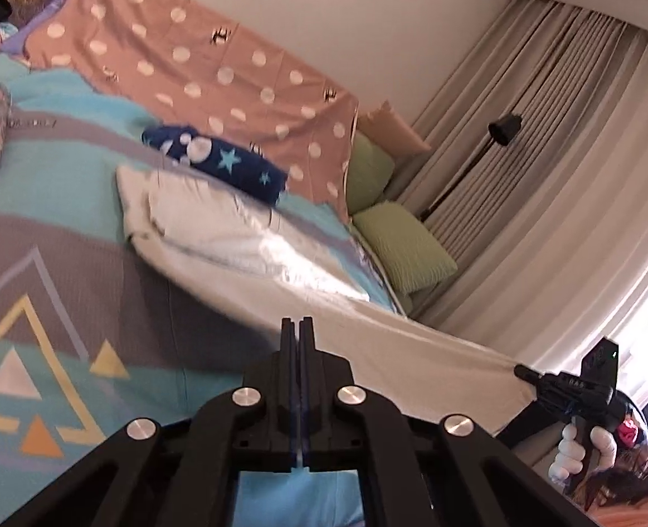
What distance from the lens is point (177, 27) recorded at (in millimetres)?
991

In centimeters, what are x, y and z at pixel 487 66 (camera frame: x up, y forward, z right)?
(112.0, 159.2, 97.8)

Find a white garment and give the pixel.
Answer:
[248, 257]

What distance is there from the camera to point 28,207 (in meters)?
0.29

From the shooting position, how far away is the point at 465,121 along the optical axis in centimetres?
165.2

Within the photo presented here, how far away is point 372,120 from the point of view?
163.0cm

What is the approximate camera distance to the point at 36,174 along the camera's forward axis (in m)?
0.34

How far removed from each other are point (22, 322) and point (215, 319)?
0.709 feet

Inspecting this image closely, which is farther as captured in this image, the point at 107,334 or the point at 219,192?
the point at 219,192

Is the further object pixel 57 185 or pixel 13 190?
pixel 57 185

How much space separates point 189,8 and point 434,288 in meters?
1.64

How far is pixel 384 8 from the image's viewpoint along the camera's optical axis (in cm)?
138.9

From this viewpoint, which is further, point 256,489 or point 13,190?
point 13,190

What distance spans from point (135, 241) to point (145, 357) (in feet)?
0.47

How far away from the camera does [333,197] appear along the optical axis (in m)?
1.44

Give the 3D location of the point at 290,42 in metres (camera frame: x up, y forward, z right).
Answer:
(1.025, 1.356, -0.141)

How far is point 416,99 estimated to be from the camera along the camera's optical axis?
6.020 feet

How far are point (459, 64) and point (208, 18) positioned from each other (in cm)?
150.1

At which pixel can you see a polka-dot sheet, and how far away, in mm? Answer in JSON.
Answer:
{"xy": [215, 62], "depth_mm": 1118}
